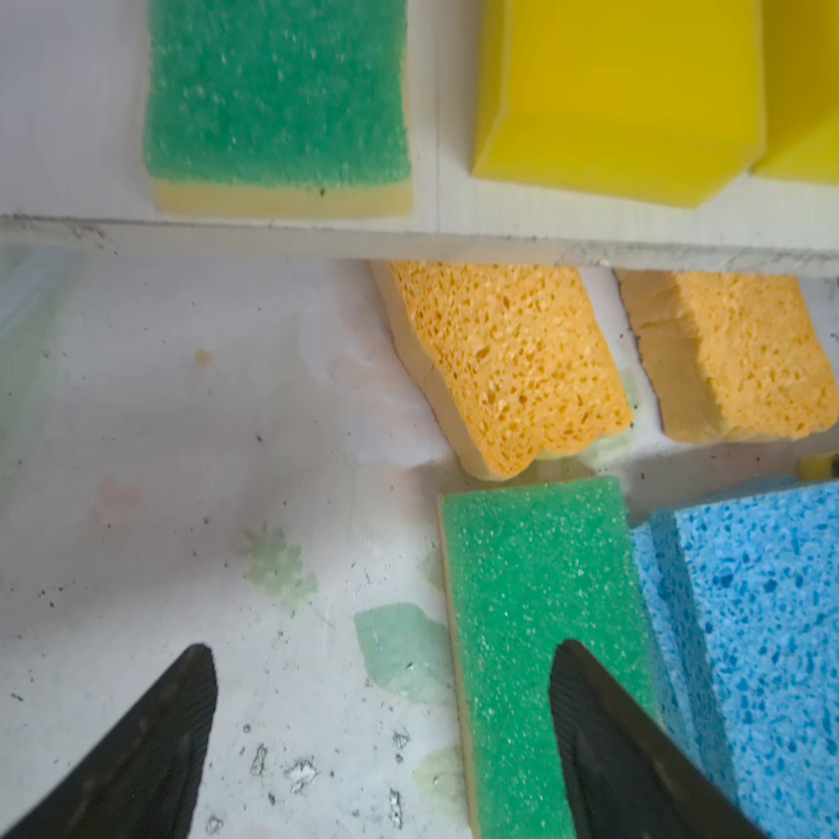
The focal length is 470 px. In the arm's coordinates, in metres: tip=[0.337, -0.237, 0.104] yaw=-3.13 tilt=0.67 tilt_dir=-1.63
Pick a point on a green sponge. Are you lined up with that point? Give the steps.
Green sponge: pixel (540, 586)
Going straight down, the gripper lands at: (368, 595)
Gap right in the picture ≈ 0.060 m
Gap up in the picture ≈ 0.004 m
Picture right, in the arm's axes = (cos(yaw), sin(yaw)) = (cos(-3.13), sin(-3.13)) = (-1.000, -0.012)
Picture up, in the arm's axes = (-sin(yaw), cos(yaw)) = (0.012, -1.000)
Move = gap right × picture right + gap up × picture up = 0.060 × (-1.000, -0.012) + 0.004 × (0.012, -1.000) = (-0.060, -0.005) m
Target = tip + move = (0.337, -0.237) + (-0.060, -0.005) = (0.277, -0.242) m
Distance to move = √((-0.060)² + (-0.005)²) = 0.060 m
Lined up (within 0.02 m)? 0.060 ≥ 0.02, so no
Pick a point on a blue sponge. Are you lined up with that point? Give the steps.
Blue sponge: pixel (774, 589)
Going straight down, the gripper lands at: (368, 595)
Gap right in the picture ≈ 0.140 m
Gap up in the picture ≈ 0.004 m
Picture right, in the arm's axes = (cos(yaw), sin(yaw)) = (cos(-3.13), sin(-3.13)) = (-1.000, -0.012)
Picture up, in the arm's axes = (-sin(yaw), cos(yaw)) = (0.012, -1.000)
Move = gap right × picture right + gap up × picture up = 0.140 × (-1.000, -0.012) + 0.004 × (0.012, -1.000) = (-0.140, -0.006) m
Target = tip + move = (0.337, -0.237) + (-0.140, -0.006) = (0.197, -0.243) m
Distance to move = √((-0.140)² + (-0.006)²) = 0.140 m
Lined up (within 0.02 m)? 0.140 ≥ 0.02, so no
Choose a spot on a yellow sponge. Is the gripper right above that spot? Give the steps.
Yellow sponge: pixel (736, 362)
Going straight down, the gripper lands at: (368, 595)
Gap right in the picture ≈ 0.135 m
Gap up in the picture ≈ 0.079 m
Picture right, in the arm's axes = (cos(yaw), sin(yaw)) = (cos(-3.13), sin(-3.13)) = (-1.000, -0.012)
Picture up, in the arm's axes = (-sin(yaw), cos(yaw)) = (0.012, -1.000)
Move = gap right × picture right + gap up × picture up = 0.135 × (-1.000, -0.012) + 0.079 × (0.012, -1.000) = (-0.134, -0.081) m
Target = tip + move = (0.337, -0.237) + (-0.134, -0.081) = (0.203, -0.318) m
Distance to move = √((-0.134)² + (-0.081)²) = 0.157 m
Lined up (within 0.02 m)? 0.157 ≥ 0.02, so no
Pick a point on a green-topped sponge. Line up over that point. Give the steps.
Green-topped sponge: pixel (275, 132)
Going straight down, the gripper lands at: (368, 595)
Gap right in the picture ≈ -0.027 m
Gap up in the picture ≈ 0.116 m
Picture right, in the arm's axes = (cos(yaw), sin(yaw)) = (cos(-3.13), sin(-3.13)) = (-1.000, -0.012)
Picture up, in the arm's axes = (-sin(yaw), cos(yaw)) = (0.012, -1.000)
Move = gap right × picture right + gap up × picture up = -0.027 × (-1.000, -0.012) + 0.116 × (0.012, -1.000) = (0.028, -0.116) m
Target = tip + move = (0.337, -0.237) + (0.028, -0.116) = (0.365, -0.353) m
Distance to move = √(0.028² + (-0.116)²) = 0.119 m
Lined up before the move (within 0.02 m)? 0.119 ≥ 0.02, so no
